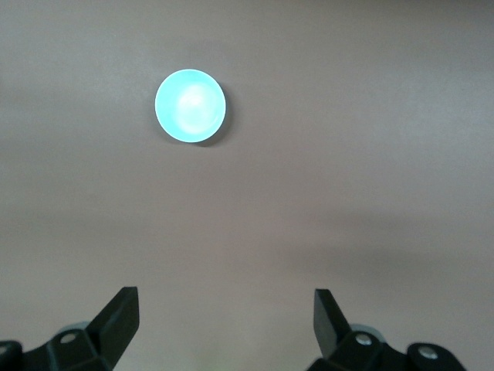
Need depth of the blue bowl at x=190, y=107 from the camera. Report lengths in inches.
21.2

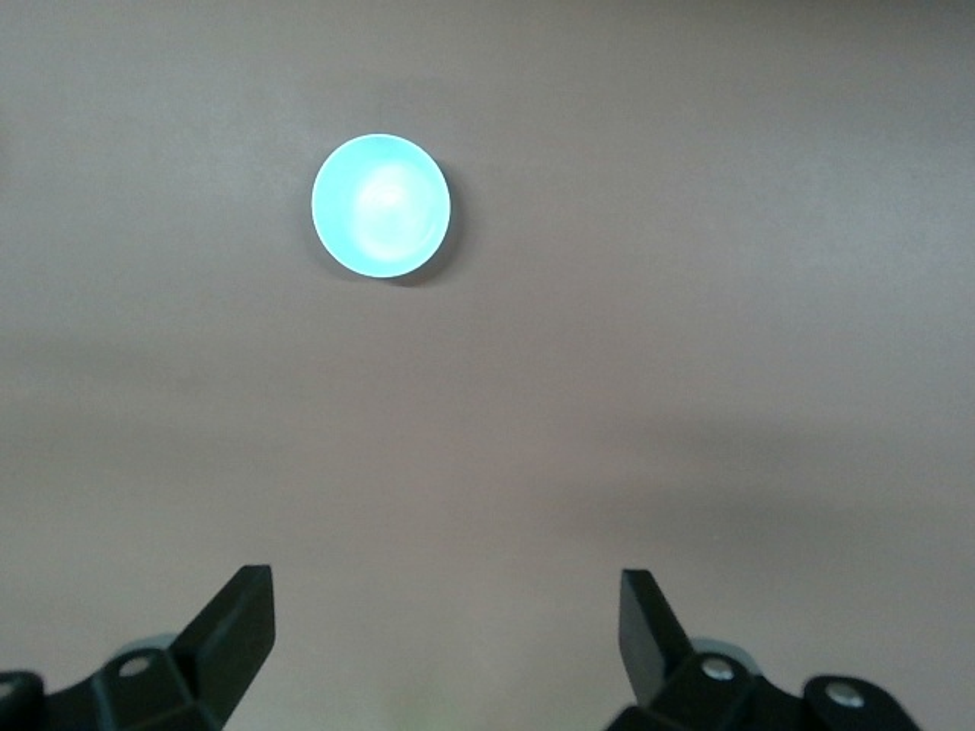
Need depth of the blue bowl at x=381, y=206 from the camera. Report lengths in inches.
21.3

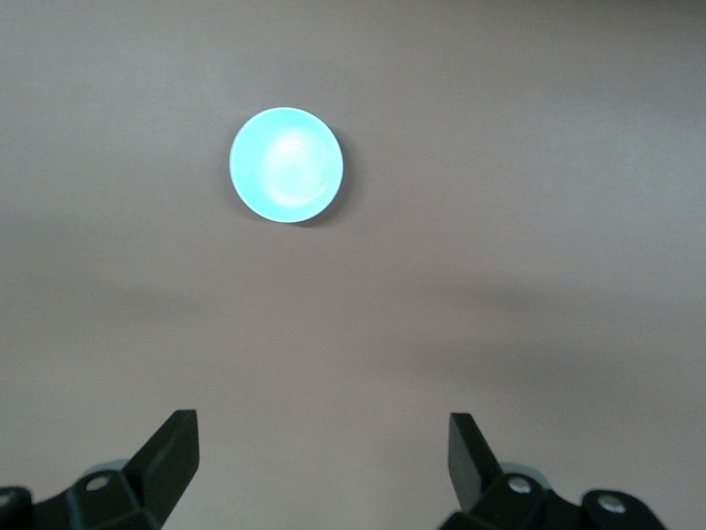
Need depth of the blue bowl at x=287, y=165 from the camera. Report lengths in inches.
19.3

